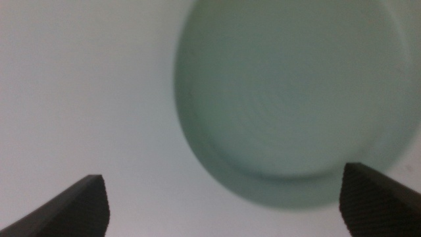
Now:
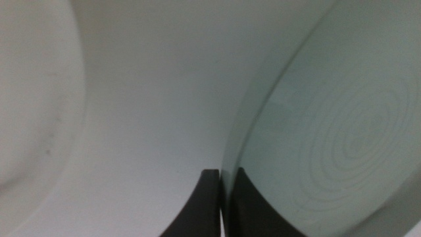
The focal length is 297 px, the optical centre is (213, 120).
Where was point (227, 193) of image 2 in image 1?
on the gripper
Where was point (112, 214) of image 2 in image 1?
out of view
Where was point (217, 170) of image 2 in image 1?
on the gripper
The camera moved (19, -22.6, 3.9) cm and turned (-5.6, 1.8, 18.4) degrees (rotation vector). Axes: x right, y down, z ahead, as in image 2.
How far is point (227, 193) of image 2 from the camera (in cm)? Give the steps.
Match in image 1: it moves with the camera, so can't triangulate
Depth by eye ≈ 10.6 cm
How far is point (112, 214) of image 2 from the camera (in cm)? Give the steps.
Match in image 1: out of view, so can't triangulate
Depth by eye ≈ 16.1 cm
